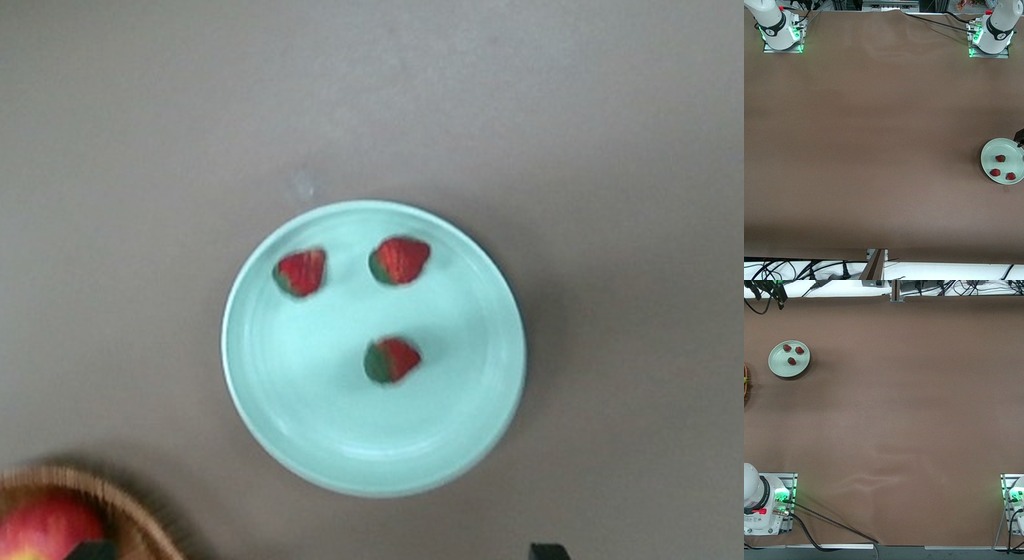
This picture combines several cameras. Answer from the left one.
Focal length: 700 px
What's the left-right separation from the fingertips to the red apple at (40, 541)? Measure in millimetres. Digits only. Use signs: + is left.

211

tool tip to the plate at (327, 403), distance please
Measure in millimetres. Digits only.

315

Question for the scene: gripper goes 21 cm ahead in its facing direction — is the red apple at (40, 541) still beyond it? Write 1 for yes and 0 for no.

1

